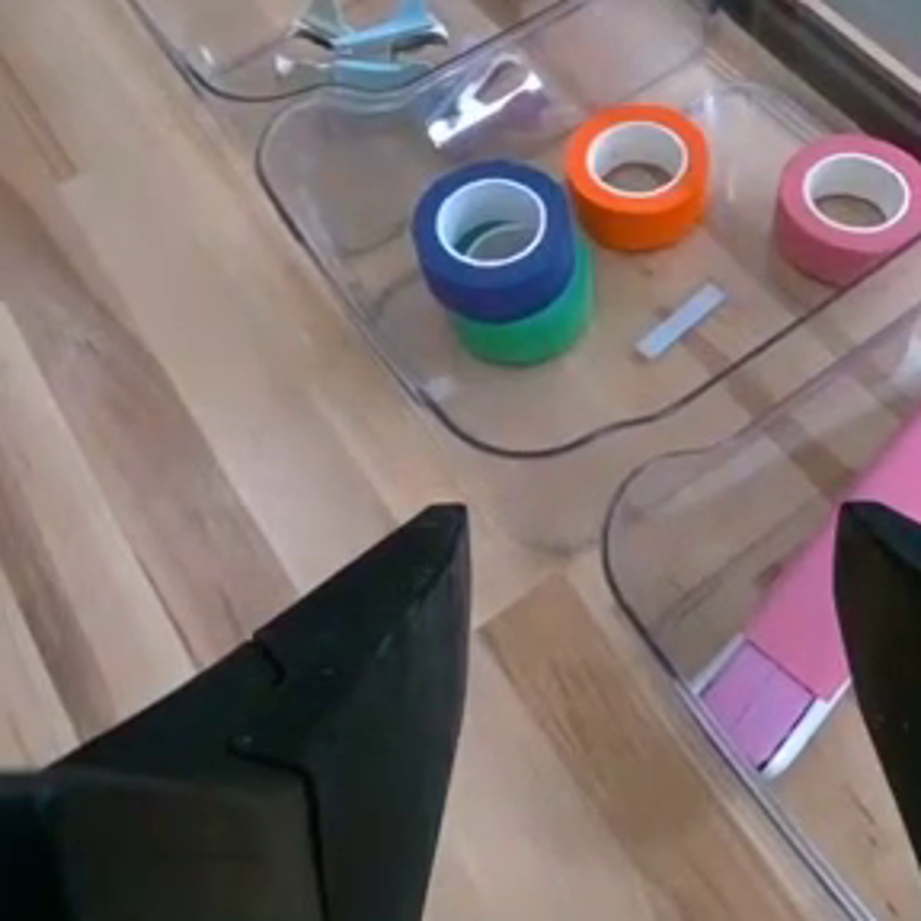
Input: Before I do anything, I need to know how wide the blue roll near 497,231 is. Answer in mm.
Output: 62 mm.
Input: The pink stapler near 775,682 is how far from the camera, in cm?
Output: 30.5 cm.
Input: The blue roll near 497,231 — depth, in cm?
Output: 41.0 cm.
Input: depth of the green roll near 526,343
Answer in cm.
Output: 41.4 cm.
